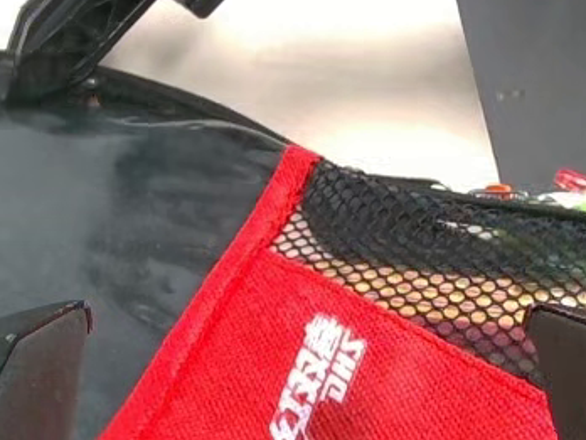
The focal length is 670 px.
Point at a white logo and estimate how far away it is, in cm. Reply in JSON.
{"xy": [329, 358], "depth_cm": 17.2}
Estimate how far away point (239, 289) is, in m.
0.191
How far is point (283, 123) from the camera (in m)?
0.268
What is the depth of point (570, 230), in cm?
18.4
